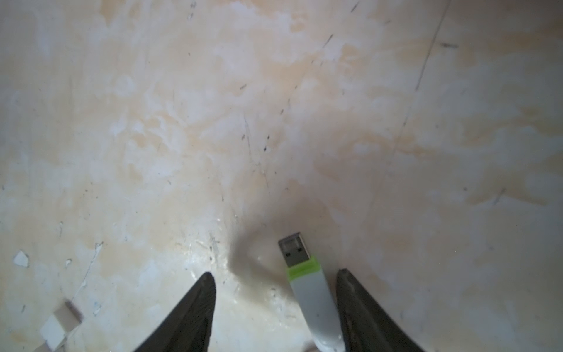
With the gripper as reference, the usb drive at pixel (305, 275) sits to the right.
